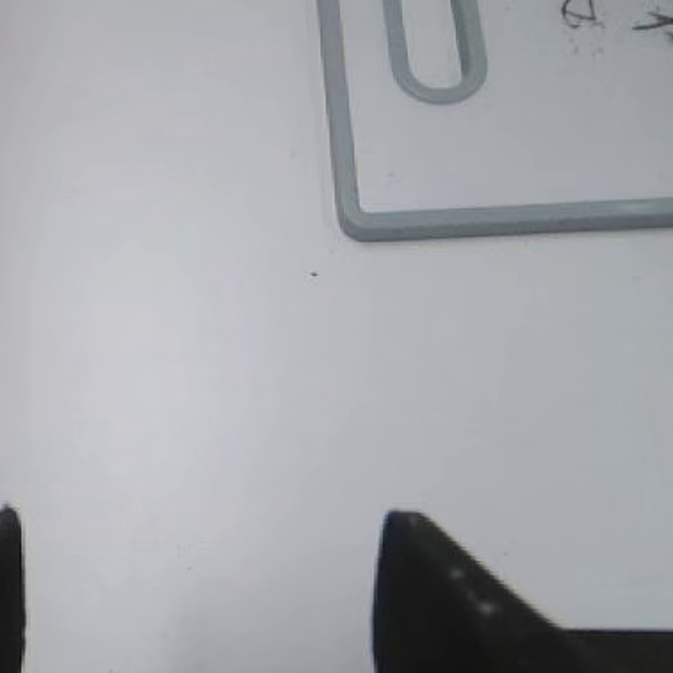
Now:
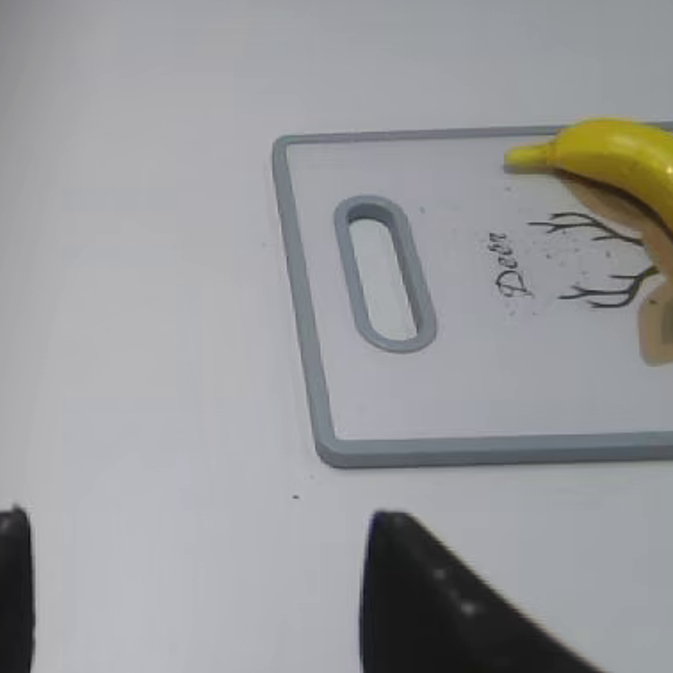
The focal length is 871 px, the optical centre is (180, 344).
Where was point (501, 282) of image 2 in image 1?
[567, 8]
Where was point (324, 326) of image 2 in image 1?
[356, 71]
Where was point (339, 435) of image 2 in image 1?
[364, 206]
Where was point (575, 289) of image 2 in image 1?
[654, 16]
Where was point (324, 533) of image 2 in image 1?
[343, 314]
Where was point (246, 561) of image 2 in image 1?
[260, 345]
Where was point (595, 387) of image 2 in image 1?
[659, 141]
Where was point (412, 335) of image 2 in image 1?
[456, 81]
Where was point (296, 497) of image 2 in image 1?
[315, 276]
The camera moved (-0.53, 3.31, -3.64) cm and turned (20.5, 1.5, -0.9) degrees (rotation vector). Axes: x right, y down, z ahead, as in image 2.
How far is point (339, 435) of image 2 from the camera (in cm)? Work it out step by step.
Match in image 1: (364, 206)
Lens distortion: small
Without the rotation = (364, 206) rotated by (-20.5, -1.5, 0.9) degrees = (341, 524)
Parallax in y = 524 - 435 = 89 px
Pixels from centre = 524 - 344 = 180 px
Depth = (focal length * move down - pixels from centre * move ahead) / parallax = (871 * 3.31 - 180 * (-3.64)) / 89 = (2883.01 - (-655.2)) / 89 = 3538.21 / 89 = 39.8 cm
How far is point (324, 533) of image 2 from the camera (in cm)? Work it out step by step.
Match in image 1: (343, 314)
Lens distortion: small
Without the rotation = (343, 314) rotated by (-20.5, -1.5, 0.9) degrees = (325, 638)
Parallax in y = 638 - 533 = 105 px
Pixels from centre = 638 - 344 = 294 px
Depth = (focal length * move down - pixels from centre * move ahead) / parallax = (871 * 3.31 - 294 * (-3.64)) / 105 = (2883.01 - (-1070.16)) / 105 = 3953.17 / 105 = 37.6 cm
